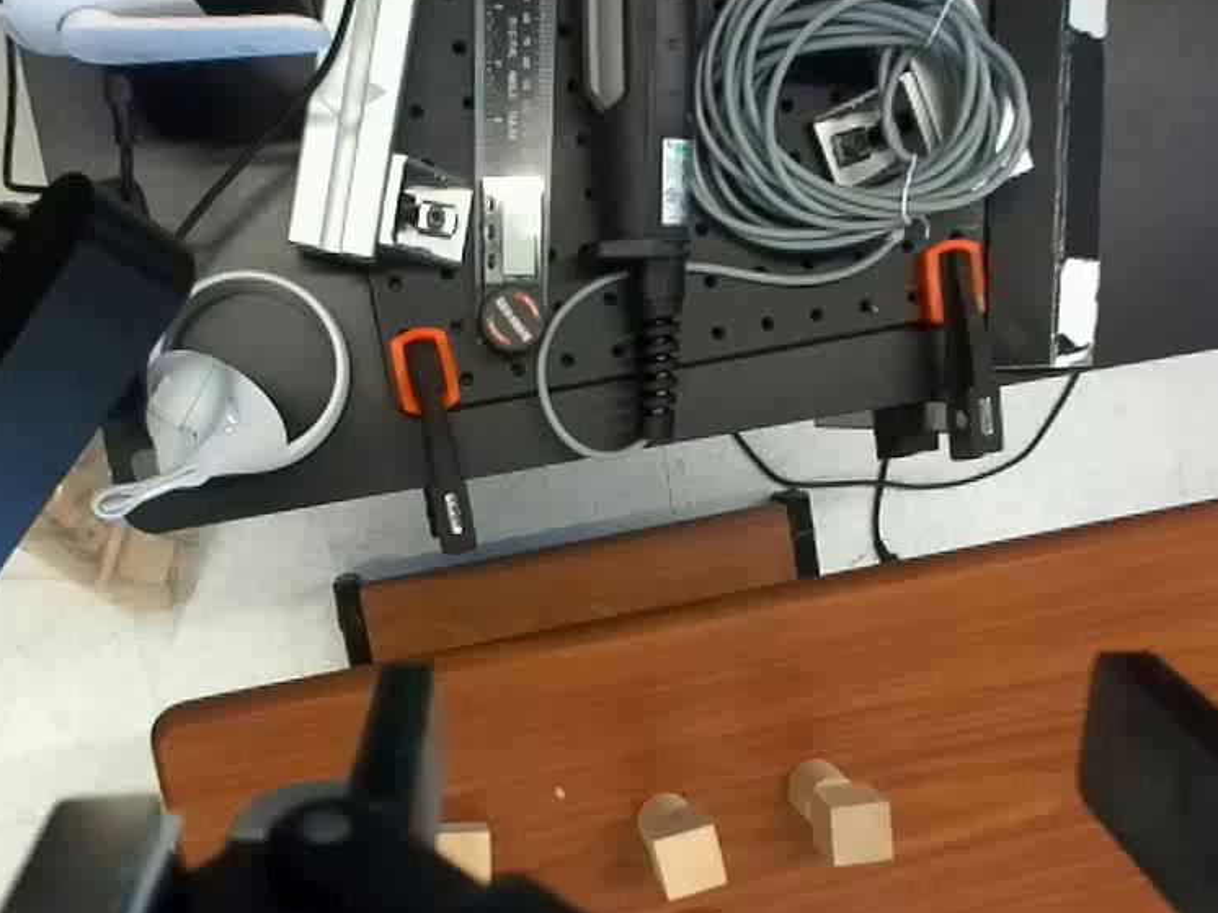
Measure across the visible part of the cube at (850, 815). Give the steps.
Actual size ≈ 3.9 cm
Endpoints: (848, 782), (853, 864)
Apparent size = sqrt((853 - 848)^2 + (864 - 782)^2) = 82 px
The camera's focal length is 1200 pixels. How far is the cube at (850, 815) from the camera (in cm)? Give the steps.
Distance = focal length * actual size / apparent size = 1200 * 3.9 / 82 = 57.1 cm
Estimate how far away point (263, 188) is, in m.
0.561
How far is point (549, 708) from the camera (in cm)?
60.7
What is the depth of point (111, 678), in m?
1.350
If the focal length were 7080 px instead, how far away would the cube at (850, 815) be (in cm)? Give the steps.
Distance = focal length * actual size / apparent size = 7080 * 3.9 / 82 = 336.7 cm
